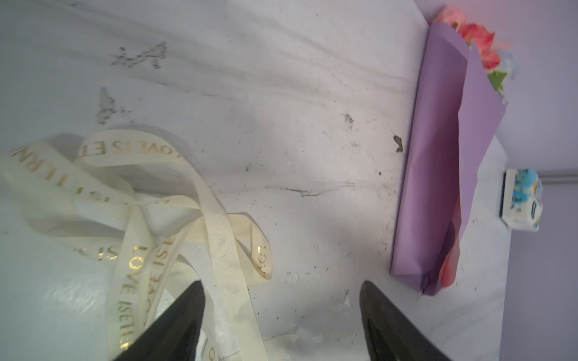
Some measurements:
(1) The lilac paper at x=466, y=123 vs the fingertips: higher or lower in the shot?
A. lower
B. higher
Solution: B. higher
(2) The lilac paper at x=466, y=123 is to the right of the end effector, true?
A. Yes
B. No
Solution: A. Yes
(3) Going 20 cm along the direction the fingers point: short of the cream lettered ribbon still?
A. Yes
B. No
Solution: B. No
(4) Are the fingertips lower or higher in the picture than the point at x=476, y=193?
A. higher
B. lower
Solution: B. lower
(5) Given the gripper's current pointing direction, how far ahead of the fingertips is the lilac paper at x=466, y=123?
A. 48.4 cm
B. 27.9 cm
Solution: B. 27.9 cm
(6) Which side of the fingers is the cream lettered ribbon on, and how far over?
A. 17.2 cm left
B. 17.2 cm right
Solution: A. 17.2 cm left
